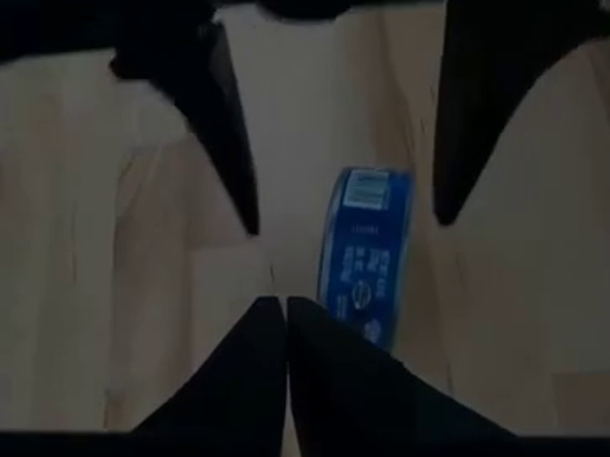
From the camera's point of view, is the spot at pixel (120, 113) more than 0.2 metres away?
yes

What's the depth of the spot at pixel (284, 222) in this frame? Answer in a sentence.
The camera is separated from the spot at pixel (284, 222) by 0.327 metres.

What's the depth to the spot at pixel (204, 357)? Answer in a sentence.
The camera sees the spot at pixel (204, 357) at a depth of 0.300 metres.

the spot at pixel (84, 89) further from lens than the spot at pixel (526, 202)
yes

